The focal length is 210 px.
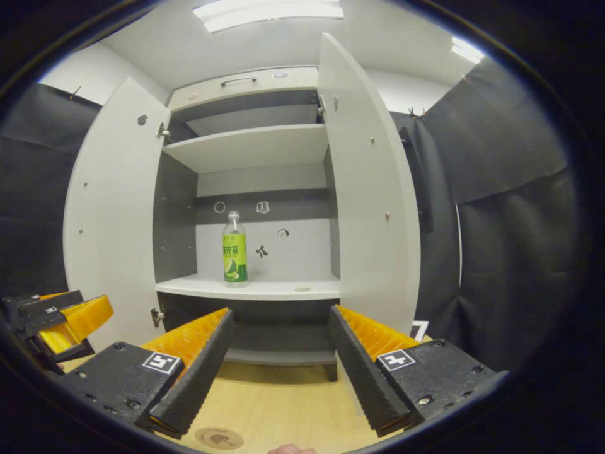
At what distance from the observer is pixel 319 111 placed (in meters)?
0.451

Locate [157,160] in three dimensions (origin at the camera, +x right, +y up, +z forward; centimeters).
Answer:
(-38.5, 21.3, 41.7)

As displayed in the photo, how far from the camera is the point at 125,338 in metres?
0.245

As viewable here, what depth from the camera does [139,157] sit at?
1.112 ft

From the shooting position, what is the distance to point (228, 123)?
0.584m

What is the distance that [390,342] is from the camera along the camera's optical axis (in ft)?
0.296

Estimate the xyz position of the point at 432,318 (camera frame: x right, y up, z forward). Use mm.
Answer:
(738, -549, 827)

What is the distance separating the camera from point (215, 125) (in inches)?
22.70

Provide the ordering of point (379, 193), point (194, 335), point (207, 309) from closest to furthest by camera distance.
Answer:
point (194, 335) < point (379, 193) < point (207, 309)

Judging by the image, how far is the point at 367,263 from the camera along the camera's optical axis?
0.847 ft

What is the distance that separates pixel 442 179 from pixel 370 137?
0.974 metres

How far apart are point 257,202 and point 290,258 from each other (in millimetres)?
247

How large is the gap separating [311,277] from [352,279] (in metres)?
0.365

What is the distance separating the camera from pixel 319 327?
2.108 ft

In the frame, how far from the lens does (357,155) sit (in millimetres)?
265

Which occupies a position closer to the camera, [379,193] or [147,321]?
[379,193]

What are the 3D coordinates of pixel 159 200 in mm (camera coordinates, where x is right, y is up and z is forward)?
(-391, 86, 450)

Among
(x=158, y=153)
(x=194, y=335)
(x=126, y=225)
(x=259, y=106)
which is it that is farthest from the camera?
(x=259, y=106)

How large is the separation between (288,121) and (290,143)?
0.175 metres

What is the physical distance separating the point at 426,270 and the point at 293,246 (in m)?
0.723

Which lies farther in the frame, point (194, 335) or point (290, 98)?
point (290, 98)

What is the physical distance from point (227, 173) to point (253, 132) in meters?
0.304

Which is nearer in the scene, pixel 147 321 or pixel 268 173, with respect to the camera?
pixel 147 321
